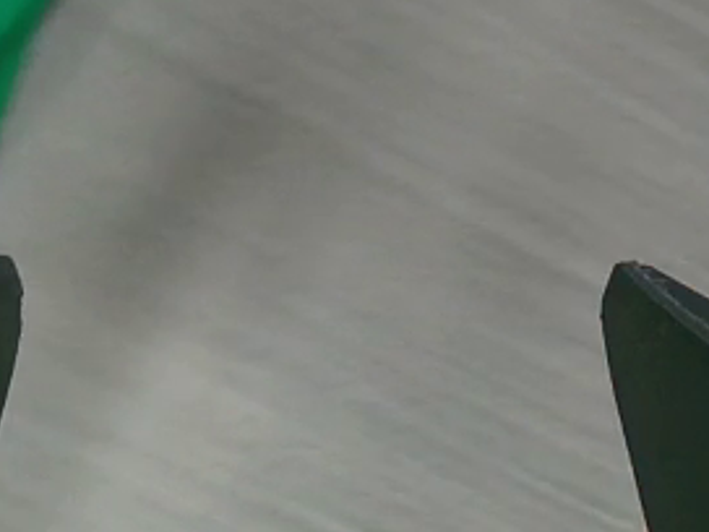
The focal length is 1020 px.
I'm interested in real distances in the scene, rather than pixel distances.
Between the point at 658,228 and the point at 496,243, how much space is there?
0.178 ft

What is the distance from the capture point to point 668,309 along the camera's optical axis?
0.412 ft

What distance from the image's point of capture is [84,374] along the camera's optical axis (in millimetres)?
301

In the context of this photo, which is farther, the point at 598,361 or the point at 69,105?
the point at 598,361

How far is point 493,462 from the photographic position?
0.327 m

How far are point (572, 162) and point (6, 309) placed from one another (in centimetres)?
21.9

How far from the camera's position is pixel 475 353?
1.060 feet

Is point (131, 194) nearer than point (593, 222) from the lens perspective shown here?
Yes

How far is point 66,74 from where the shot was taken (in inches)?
11.50

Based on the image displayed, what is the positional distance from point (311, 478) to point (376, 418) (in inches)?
1.05

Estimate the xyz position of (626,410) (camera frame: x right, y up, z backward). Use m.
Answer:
(0.037, -0.020, -0.144)

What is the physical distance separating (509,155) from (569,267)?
0.133 feet

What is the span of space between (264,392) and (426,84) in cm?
10.6

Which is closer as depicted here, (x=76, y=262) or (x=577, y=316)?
(x=76, y=262)

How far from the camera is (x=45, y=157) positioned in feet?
0.962

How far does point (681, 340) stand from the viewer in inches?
4.77

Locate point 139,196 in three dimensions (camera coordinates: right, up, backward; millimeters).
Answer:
(-63, 21, -299)

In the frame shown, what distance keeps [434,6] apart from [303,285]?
95mm

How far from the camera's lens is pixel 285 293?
0.310 metres

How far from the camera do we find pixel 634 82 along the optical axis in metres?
0.326

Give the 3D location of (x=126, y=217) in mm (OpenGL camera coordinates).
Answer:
(-67, 14, -299)
